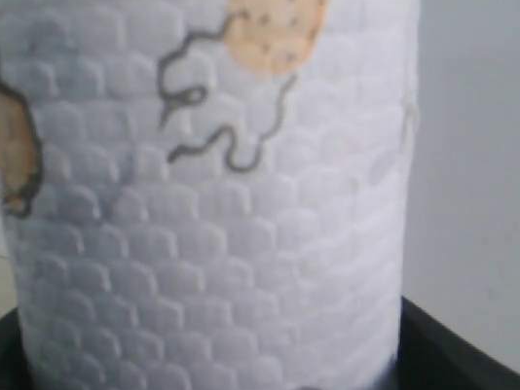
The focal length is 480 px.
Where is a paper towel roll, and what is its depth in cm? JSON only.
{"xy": [199, 140], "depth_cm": 6.0}
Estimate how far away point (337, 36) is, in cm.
6.0
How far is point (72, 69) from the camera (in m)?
0.058
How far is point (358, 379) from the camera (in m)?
0.077
